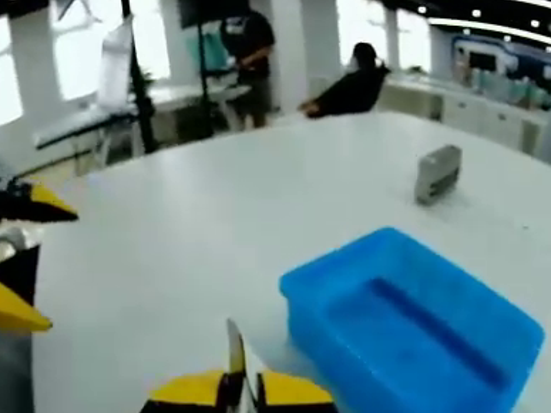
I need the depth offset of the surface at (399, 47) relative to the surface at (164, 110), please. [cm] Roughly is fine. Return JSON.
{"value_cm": 286}
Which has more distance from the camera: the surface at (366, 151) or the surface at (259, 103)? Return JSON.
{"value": "surface at (259, 103)"}
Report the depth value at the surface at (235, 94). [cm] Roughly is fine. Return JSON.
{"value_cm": 206}
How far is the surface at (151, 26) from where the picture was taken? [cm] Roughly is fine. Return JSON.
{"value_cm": 349}
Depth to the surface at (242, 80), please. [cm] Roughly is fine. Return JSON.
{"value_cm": 218}
